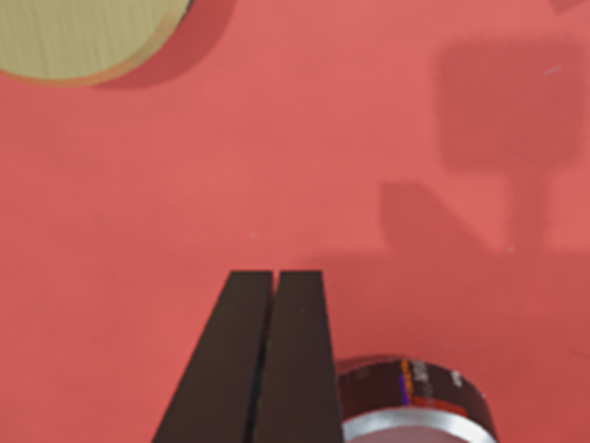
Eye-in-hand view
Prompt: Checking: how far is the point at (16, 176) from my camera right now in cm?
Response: That's 24.3 cm.

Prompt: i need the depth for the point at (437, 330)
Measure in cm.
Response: 27.4 cm or so.

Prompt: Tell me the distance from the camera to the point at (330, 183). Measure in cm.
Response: Roughly 24.0 cm from the viewpoint.

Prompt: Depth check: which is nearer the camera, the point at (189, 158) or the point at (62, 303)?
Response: It looks like the point at (189, 158) is nearer.

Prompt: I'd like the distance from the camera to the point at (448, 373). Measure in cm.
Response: It's roughly 27.5 cm from the lens.

